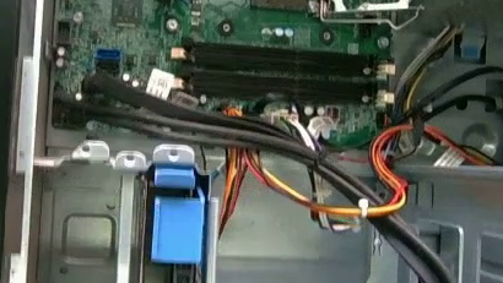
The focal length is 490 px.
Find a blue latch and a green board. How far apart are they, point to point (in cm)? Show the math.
Blue latch: pixel (179, 216), depth: about 20.6 cm
Green board: pixel (112, 10), depth: about 34.6 cm
Difference in the image plane: about 13.4 cm
Depth difference = 34.6 - 20.6 = 14.0 cm
Total distance = sqrt(difference in the image plane^2 + depth difference^2) = sqrt(13.4^2 + 14.0^2) = 19.4 cm
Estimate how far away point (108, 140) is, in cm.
34.9
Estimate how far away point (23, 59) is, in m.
0.191
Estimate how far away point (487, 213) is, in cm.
25.6
